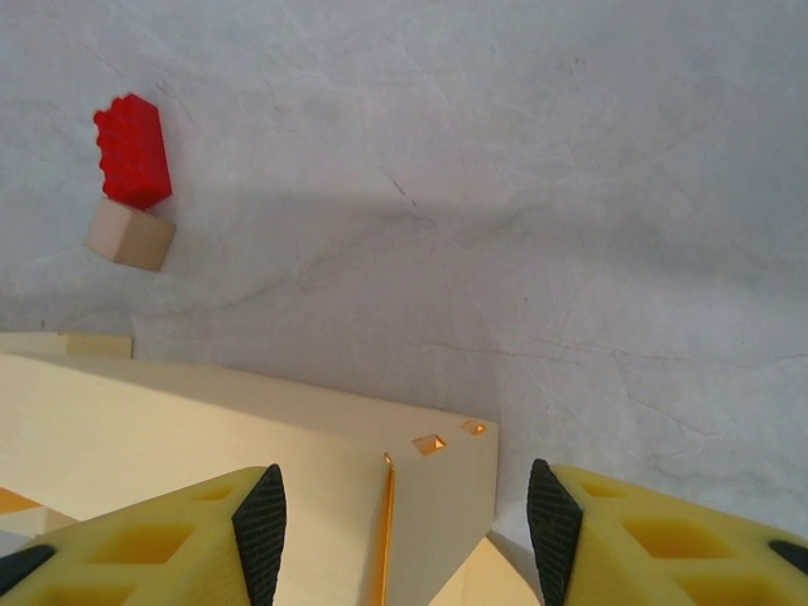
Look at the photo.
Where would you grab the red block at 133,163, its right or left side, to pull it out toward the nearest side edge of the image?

left

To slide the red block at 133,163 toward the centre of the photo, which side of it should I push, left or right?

left

